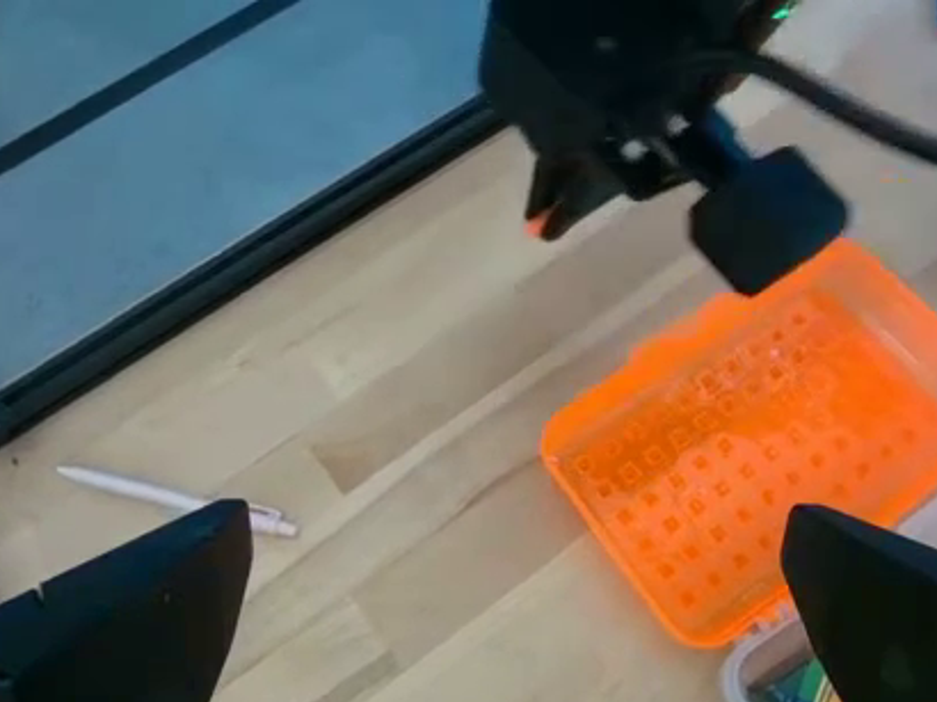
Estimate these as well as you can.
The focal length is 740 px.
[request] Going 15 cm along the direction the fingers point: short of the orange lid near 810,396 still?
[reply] yep
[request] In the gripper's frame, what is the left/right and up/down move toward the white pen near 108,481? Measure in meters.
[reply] left: 0.200 m / down: 0.117 m
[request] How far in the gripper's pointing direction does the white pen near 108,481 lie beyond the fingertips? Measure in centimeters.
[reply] 27.6 cm
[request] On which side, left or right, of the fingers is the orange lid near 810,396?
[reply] right
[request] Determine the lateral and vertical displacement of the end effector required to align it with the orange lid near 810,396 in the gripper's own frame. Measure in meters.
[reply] right: 0.187 m / down: 0.071 m
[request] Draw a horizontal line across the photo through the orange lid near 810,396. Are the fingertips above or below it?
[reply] below
